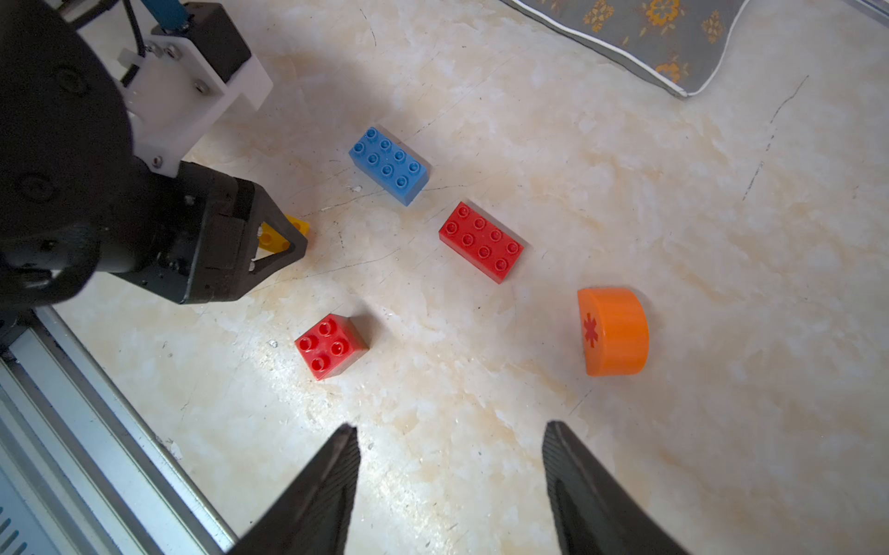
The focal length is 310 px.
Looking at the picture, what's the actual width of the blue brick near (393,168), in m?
Somewhere near 0.034 m.
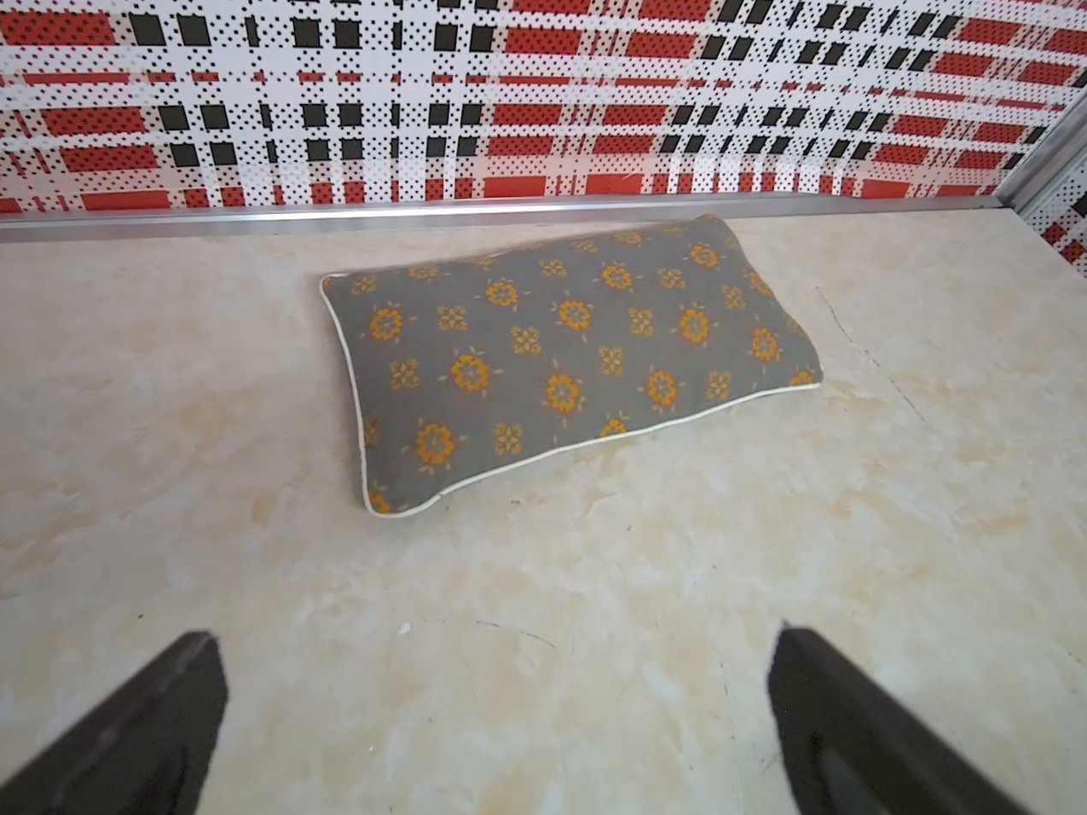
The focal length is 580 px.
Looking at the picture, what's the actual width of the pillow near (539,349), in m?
Somewhere near 0.151 m.
